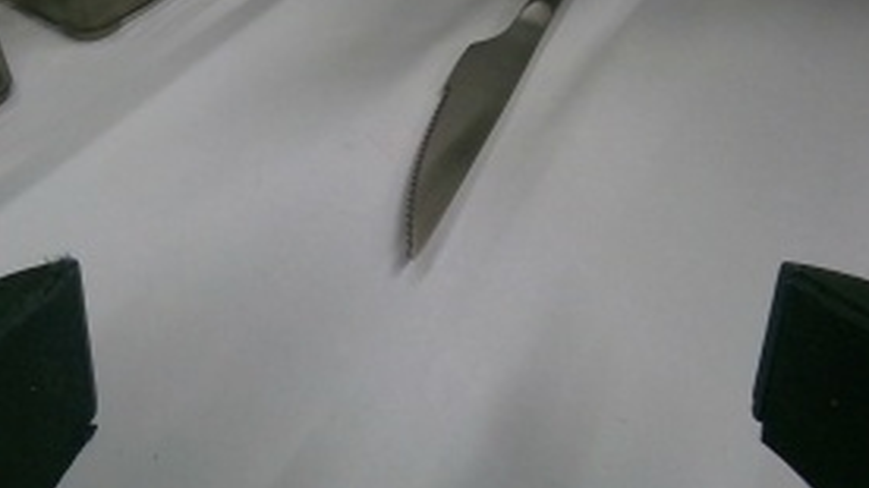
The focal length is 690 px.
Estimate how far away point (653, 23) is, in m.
0.256
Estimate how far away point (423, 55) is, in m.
0.231
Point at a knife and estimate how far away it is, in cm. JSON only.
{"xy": [480, 86], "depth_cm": 22.3}
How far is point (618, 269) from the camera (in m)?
0.181
